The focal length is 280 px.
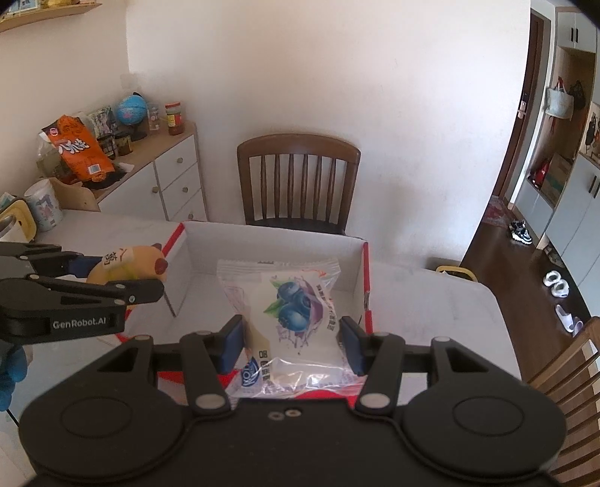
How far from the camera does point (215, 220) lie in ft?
4.43

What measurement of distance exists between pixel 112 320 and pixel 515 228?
2.65m

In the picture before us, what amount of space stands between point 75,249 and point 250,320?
0.62 m

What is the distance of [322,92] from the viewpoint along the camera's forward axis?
0.86 metres

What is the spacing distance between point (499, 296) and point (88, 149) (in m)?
2.10

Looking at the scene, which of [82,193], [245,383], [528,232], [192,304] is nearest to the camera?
[245,383]

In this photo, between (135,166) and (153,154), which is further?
(153,154)

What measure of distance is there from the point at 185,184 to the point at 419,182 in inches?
37.18

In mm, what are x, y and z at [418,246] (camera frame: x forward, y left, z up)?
(1198, -571, 45)

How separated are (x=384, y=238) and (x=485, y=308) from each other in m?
0.81

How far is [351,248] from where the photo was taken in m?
0.38

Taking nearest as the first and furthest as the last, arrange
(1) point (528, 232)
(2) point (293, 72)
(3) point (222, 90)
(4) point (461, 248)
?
1. (2) point (293, 72)
2. (3) point (222, 90)
3. (4) point (461, 248)
4. (1) point (528, 232)

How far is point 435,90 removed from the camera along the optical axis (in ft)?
2.47

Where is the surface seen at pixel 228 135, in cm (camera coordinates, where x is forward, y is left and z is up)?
(104.6, 27.0, 49.3)

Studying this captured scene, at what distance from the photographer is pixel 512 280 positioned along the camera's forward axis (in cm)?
150.1

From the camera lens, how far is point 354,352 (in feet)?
0.34

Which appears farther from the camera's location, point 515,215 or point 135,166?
point 515,215

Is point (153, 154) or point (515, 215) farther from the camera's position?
point (515, 215)

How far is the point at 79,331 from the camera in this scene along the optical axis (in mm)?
110

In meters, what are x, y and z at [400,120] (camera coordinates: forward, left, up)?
(0.863, -0.379, 0.487)

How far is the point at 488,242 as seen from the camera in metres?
1.80

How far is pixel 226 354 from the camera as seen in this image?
97 millimetres

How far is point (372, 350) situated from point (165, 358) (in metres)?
0.07
